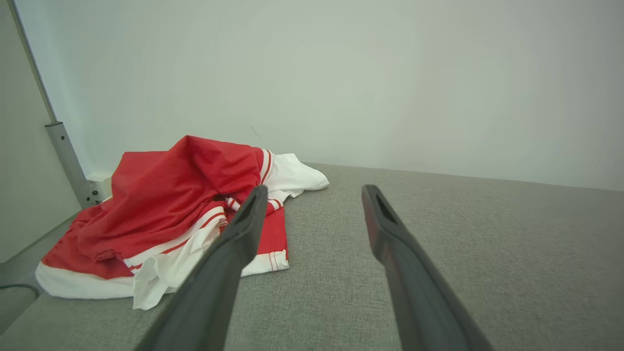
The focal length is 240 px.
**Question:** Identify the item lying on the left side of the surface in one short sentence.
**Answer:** It is a crumpled red and white piece of fabric that looks like a garment.

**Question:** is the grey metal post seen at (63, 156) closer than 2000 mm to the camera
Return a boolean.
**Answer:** true

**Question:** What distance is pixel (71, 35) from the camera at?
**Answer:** 620 mm

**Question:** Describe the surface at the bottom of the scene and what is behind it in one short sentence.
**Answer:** The surface is flat and grey, with a plain pale wall or panel behind it.

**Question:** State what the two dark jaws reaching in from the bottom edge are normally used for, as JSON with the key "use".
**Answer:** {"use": "gripping and picking up objects"}

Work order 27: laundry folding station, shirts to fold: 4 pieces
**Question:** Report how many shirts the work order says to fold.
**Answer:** 4 pieces

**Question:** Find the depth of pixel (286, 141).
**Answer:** 653 mm

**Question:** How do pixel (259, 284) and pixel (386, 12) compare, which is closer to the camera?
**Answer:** pixel (259, 284)

